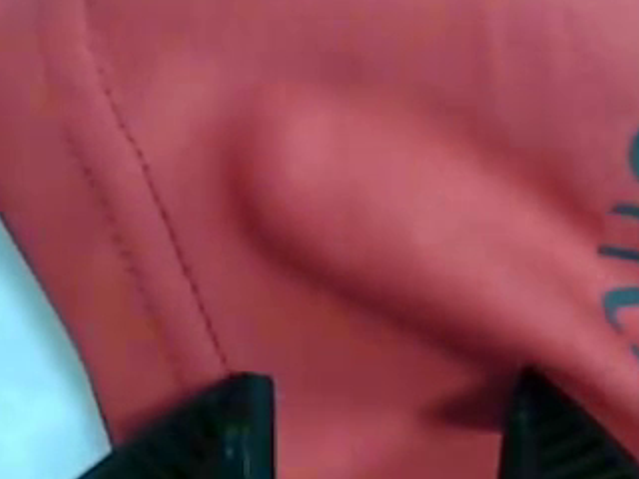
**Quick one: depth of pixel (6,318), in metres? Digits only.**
0.13

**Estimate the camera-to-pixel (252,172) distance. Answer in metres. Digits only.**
0.12

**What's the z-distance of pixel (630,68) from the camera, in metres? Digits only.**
0.12

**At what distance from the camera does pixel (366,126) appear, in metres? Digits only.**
0.12

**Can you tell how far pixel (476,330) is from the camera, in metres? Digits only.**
0.12

